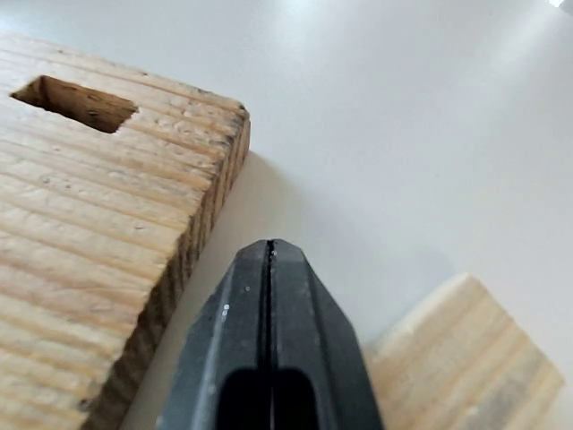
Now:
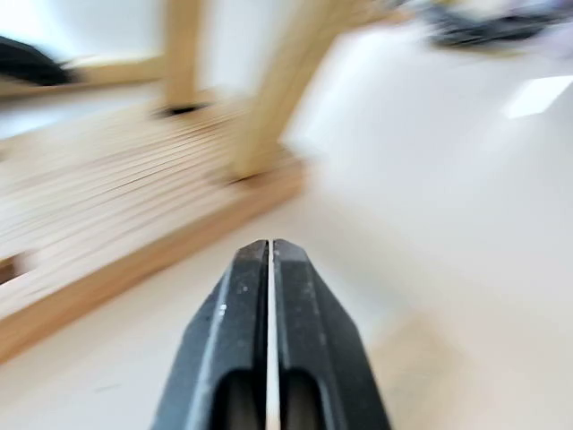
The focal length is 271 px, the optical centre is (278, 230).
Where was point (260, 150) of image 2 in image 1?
moved
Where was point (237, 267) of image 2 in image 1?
on the gripper
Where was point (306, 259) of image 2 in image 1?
on the gripper
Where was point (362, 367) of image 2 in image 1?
on the gripper
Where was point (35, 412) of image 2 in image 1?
out of view
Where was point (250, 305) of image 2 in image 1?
on the gripper
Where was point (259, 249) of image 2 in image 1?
on the gripper
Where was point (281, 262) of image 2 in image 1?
on the gripper
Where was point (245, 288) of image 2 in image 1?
on the gripper
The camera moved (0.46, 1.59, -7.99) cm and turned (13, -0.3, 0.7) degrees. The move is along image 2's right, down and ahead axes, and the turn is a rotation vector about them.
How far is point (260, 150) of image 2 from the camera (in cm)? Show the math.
In image 1: it moved, so can't triangulate
Estimated depth ≈ 16.3 cm
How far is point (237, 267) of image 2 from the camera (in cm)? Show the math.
In image 1: it moves with the camera, so can't triangulate
Estimated depth ≈ 7.5 cm
